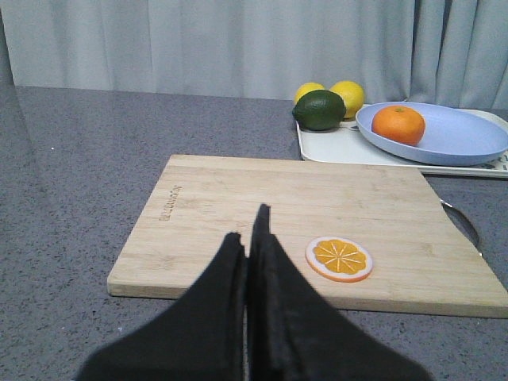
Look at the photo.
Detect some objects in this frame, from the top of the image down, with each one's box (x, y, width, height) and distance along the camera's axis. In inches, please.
yellow lemon: [329, 81, 35, 38]; 26.9 in
yellow lemon: [294, 82, 31, 22]; 27.7 in
green avocado: [292, 90, 54, 41]; 24.6 in
light blue plate: [356, 102, 152, 65]; 25.8 in
orange fruit: [371, 106, 54, 40]; 22.1 in
white tray: [296, 110, 212, 68]; 24.2 in
wooden cutting board: [107, 155, 401, 163]; 13.7 in
orange slice: [306, 237, 67, 46]; 13.5 in

